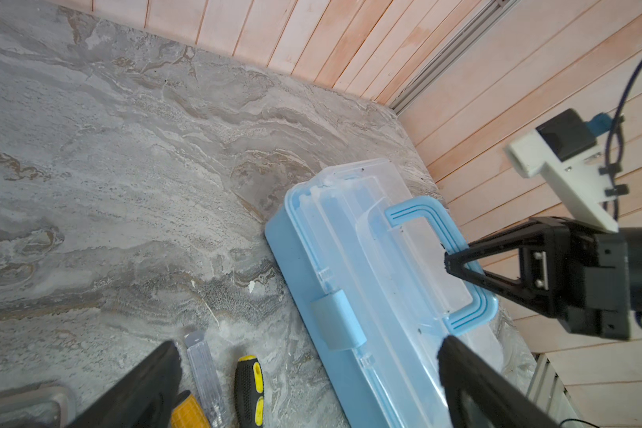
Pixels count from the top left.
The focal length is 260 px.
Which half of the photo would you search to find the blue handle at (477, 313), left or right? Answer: right
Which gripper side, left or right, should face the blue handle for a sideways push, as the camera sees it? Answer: right
